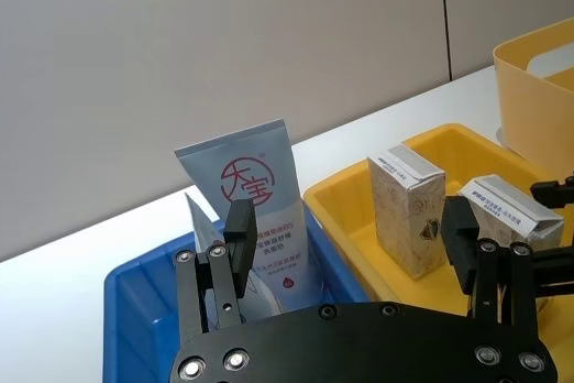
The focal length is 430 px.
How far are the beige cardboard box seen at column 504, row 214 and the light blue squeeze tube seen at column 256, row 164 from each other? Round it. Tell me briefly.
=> About 16 centimeters apart.
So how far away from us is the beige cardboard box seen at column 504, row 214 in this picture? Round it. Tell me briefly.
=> The camera is 25 centimeters from the beige cardboard box seen at column 504, row 214.
